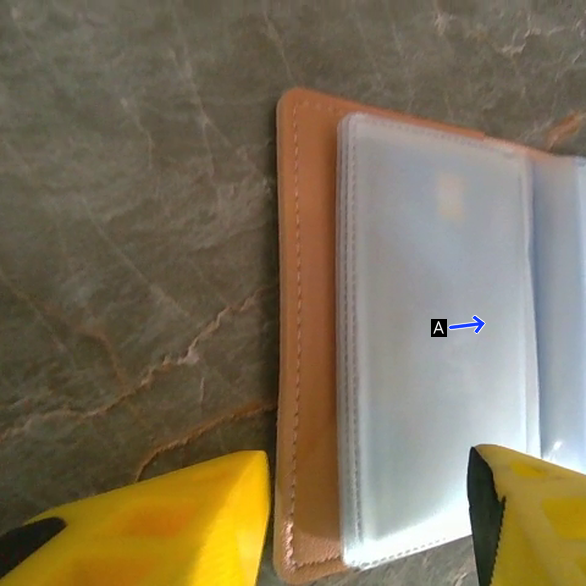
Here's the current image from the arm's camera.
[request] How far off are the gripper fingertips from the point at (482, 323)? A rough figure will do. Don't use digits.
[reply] Two inches.
